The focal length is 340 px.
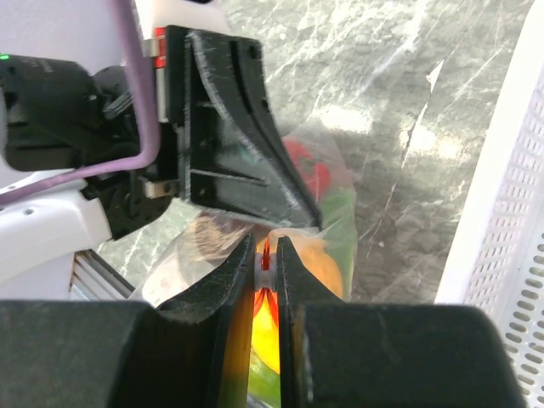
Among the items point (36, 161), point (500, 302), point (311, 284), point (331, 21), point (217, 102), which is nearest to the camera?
point (311, 284)

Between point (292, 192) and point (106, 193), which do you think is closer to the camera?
point (292, 192)

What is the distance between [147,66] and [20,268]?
17.8 centimetres

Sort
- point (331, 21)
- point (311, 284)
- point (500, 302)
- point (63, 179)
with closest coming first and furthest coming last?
point (311, 284)
point (63, 179)
point (500, 302)
point (331, 21)

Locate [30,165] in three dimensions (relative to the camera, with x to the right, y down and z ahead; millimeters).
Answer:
(-161, -24, 214)

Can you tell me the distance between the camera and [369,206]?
0.333 m

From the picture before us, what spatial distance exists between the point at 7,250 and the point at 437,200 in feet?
1.108

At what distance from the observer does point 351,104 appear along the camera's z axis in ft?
1.115

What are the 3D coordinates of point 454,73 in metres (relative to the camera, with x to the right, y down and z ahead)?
(0.152, -0.112, 0.287)

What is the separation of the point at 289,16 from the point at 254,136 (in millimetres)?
263

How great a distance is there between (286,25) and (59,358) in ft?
1.351

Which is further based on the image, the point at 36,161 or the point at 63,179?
the point at 63,179

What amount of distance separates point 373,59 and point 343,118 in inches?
2.47

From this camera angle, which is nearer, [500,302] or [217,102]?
[217,102]

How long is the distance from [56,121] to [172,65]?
8.7cm

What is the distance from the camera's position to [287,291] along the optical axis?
85 mm

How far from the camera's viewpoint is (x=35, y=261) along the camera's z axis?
0.801ft

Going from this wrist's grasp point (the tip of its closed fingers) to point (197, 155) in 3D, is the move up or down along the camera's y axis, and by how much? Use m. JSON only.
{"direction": "up", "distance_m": 0.046}

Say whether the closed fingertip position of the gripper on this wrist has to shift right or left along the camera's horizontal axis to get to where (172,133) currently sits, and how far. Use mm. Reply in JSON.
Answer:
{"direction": "left", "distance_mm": 60}

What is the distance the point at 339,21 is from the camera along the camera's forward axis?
0.343m

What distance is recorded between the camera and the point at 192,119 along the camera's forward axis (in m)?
0.187

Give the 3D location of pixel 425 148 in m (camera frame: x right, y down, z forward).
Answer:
(0.134, -0.049, 0.302)

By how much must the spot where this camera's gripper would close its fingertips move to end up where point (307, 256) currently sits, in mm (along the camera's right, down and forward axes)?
(21, 11, 32)

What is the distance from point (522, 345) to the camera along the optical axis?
26.2 centimetres

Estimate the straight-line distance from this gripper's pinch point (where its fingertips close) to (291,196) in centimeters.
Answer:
3.6

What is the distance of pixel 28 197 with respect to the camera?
0.769 feet

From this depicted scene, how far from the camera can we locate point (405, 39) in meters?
0.308
